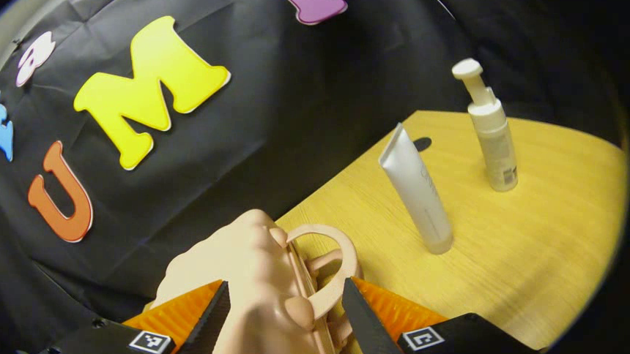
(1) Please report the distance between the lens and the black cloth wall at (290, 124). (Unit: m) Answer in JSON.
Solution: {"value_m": 0.457}
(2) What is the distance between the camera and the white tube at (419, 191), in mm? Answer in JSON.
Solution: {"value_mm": 183}
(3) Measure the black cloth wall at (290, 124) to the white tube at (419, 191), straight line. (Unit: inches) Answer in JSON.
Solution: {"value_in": 13.2}
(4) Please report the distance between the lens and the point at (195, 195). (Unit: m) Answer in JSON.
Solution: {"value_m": 0.448}
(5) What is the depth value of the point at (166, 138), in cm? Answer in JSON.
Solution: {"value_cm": 40.5}
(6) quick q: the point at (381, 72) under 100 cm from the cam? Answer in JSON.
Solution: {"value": true}
